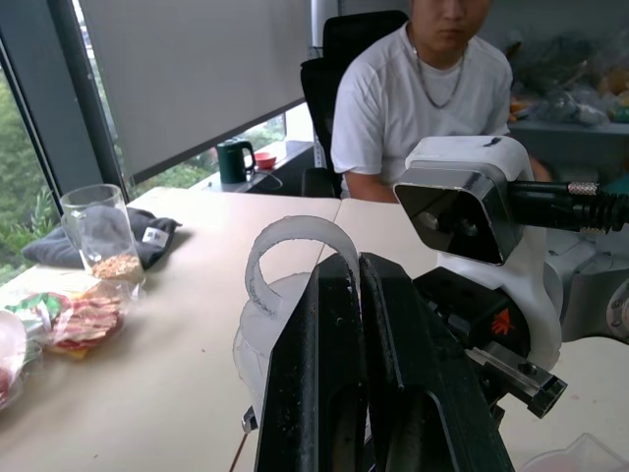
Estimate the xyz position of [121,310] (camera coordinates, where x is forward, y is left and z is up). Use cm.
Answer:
(40.5, 20.4, -7.7)

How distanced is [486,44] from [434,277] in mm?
1004

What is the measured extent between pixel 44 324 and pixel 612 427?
49.2 centimetres

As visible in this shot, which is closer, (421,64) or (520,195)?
(520,195)

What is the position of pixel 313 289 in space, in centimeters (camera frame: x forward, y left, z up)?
(8.0, 0.1, -1.1)

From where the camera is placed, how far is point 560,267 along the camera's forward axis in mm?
181

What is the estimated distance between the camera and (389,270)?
85mm

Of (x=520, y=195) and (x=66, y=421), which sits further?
(x=66, y=421)

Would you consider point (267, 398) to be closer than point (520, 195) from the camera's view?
Yes

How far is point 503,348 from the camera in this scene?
14.0 cm

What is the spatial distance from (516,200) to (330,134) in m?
1.035

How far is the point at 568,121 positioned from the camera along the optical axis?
4.104 ft

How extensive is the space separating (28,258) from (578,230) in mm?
606

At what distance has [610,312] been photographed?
20.0cm

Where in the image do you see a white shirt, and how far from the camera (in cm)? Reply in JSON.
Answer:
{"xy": [423, 98], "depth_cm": 91.0}

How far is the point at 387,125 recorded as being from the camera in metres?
0.916

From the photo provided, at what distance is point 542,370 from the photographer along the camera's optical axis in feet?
0.424

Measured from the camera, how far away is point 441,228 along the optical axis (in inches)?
6.06
